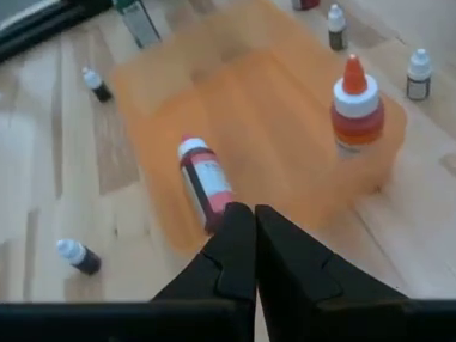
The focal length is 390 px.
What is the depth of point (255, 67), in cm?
44.8
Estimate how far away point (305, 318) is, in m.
0.063
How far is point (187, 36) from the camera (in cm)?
42.3
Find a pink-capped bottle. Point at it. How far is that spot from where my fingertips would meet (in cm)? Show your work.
Where the fingertips would meet: pixel (253, 218), depth ≈ 10.9 cm
Pink-capped bottle: pixel (210, 191), depth ≈ 31.3 cm
Forward = object depth − fingertip depth = 31.3 − 10.9 = 20.4 cm
Right of the fingertips ≈ -1.5 cm
Down from the fingertips ≈ 1.3 cm
Total distance = √(forward² + right² + down²) = √(20.4² + (-1.5)² + 1.3²) = 20.5 cm
